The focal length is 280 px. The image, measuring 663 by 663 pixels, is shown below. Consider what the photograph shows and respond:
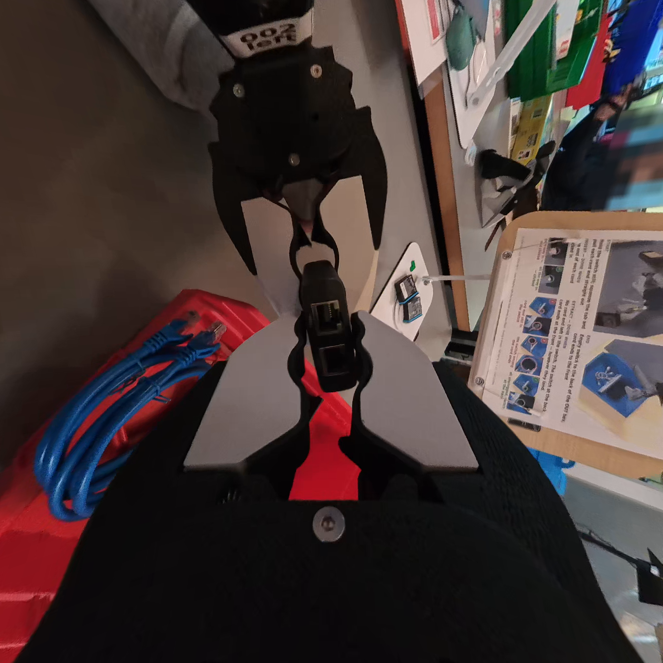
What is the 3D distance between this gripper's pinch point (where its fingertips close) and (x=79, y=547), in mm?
115

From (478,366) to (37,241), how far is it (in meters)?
0.486

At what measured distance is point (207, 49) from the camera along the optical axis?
0.175 m

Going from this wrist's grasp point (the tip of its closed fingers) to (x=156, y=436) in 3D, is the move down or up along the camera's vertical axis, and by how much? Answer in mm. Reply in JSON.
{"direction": "down", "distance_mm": 34}

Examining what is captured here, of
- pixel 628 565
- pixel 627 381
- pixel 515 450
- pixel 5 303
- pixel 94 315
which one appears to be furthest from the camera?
pixel 628 565

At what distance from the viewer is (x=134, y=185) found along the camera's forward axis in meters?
0.208

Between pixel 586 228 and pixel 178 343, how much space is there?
1.713 ft

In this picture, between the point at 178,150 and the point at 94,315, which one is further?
the point at 178,150

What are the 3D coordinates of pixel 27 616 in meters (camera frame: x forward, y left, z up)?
(0.154, 0.168, -0.158)

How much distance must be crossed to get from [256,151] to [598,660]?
19.0 cm

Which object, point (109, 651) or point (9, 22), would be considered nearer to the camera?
point (109, 651)

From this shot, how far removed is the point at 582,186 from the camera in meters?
1.427

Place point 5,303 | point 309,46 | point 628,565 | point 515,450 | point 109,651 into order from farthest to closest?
point 628,565 > point 5,303 > point 309,46 > point 515,450 > point 109,651

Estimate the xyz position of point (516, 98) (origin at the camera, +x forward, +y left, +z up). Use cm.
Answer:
(70.2, -46.7, 58.7)

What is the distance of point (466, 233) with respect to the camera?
603mm

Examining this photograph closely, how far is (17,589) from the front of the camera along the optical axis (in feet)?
0.520

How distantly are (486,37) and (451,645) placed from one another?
0.768 meters

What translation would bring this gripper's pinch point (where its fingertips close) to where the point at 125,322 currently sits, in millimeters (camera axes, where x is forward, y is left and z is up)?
(73, 161, -1)

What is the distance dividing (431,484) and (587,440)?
1.504ft

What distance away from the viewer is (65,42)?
6.75 inches

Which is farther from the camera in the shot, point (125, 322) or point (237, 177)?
point (125, 322)

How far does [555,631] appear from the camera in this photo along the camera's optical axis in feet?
0.127

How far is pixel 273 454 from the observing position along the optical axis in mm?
67

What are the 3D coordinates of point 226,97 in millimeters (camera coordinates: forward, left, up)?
(141, 53, 119)

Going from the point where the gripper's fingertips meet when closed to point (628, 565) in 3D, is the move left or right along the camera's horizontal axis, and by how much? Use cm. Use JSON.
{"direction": "right", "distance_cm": 268.7}

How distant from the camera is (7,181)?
16.3 centimetres

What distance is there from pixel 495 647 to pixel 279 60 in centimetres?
20.8
